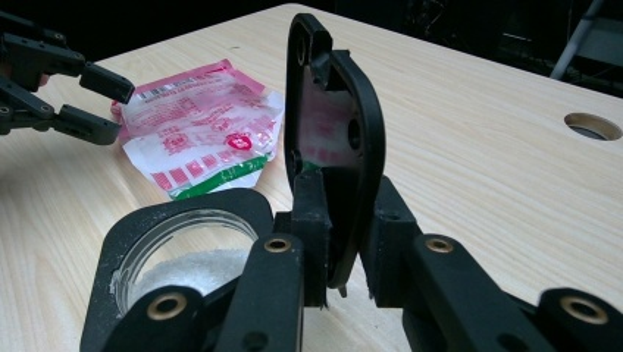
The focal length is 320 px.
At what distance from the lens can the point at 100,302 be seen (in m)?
0.118

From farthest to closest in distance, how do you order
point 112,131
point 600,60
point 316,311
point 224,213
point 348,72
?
point 600,60, point 112,131, point 316,311, point 224,213, point 348,72

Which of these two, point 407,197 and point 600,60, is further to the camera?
point 600,60

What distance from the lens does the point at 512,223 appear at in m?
0.239

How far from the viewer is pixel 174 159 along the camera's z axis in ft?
0.850

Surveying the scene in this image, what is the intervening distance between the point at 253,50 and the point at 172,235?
38.8 cm

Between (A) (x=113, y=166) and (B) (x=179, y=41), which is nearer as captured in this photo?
(A) (x=113, y=166)

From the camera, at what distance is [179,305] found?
0.057 metres

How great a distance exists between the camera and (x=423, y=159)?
0.293 meters

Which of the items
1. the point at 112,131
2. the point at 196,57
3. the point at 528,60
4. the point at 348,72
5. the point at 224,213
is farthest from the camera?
the point at 528,60

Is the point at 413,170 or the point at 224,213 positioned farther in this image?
the point at 413,170

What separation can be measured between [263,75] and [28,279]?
0.314 metres

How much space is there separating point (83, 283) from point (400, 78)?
384 millimetres

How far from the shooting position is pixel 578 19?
4.451 feet

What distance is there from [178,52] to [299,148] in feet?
1.447

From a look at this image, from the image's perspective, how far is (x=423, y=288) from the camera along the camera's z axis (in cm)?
6.3

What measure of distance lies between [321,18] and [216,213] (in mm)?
522

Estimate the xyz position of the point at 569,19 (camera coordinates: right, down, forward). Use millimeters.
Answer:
(1136, -687, 1394)

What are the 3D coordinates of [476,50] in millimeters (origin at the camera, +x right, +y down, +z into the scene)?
(826, -624, 1579)

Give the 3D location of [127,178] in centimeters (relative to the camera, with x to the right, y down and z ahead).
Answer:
(-16.4, 0.2, 28.3)

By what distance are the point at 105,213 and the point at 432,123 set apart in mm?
315

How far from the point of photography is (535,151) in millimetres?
299

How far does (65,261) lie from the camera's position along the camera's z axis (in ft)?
0.733
